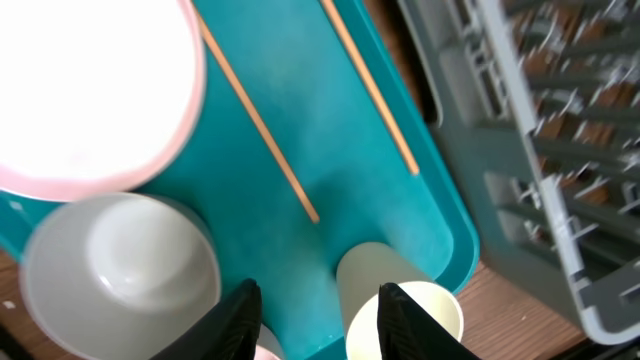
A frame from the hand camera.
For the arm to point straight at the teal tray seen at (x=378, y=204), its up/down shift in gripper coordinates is 0.065 m down.
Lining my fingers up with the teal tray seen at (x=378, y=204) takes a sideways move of 0.048 m to the right.
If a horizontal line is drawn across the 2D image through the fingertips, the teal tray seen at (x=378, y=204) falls above it.
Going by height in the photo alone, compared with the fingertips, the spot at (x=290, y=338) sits lower.
